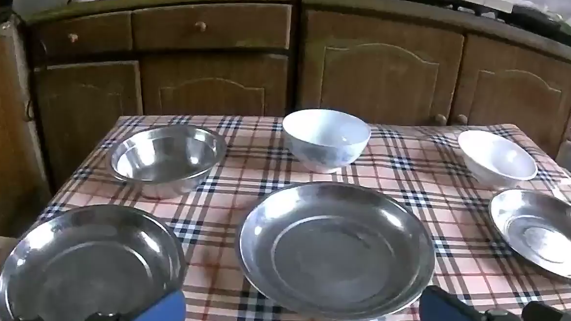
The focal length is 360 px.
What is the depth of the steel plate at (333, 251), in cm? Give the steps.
Physical size: about 20.9 cm
Edges: (237, 240), (434, 262)
Apparent size = sqrt((434 - 237)^2 + (262 - 240)^2) = 198 px
Depth = focal length * physical size / apparent size = 360 * 20.9 / 198 = 38.0 cm
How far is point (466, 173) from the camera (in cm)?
57.9
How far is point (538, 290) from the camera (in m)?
0.362
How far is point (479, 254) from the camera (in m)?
0.413
